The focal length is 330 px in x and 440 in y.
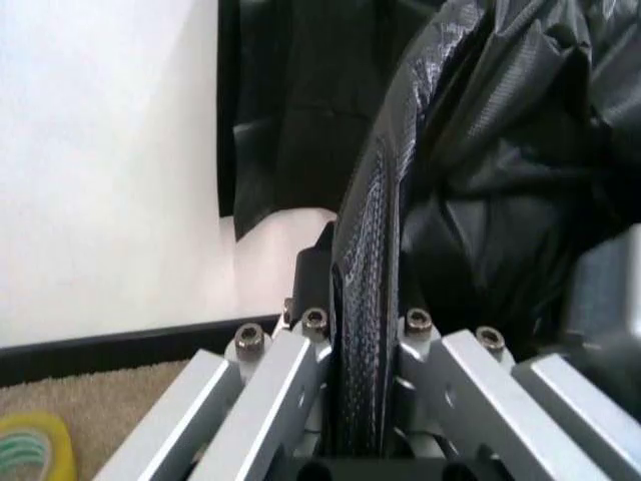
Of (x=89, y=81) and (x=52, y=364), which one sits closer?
(x=89, y=81)

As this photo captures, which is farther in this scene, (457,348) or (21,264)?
(21,264)

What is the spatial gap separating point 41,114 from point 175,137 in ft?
0.443

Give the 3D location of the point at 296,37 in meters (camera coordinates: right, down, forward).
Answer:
(-0.026, -0.182, 0.383)

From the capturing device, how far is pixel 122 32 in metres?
0.346

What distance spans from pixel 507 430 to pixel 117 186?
45.7 cm

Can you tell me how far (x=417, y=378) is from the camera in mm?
89

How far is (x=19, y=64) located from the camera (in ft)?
1.073

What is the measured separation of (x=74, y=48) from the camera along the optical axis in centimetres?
33.7

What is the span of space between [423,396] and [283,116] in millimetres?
376

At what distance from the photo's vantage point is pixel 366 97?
0.444 metres

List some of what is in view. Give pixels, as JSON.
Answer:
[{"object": "garbage bag", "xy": [501, 189]}]

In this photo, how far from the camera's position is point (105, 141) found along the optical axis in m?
0.381

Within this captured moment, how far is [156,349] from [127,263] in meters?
0.126

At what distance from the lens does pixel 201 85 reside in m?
0.394

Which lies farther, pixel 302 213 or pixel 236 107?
pixel 302 213

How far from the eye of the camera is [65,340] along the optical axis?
464 mm

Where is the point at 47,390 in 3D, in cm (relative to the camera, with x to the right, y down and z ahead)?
(-39.2, 15.9, 46.2)
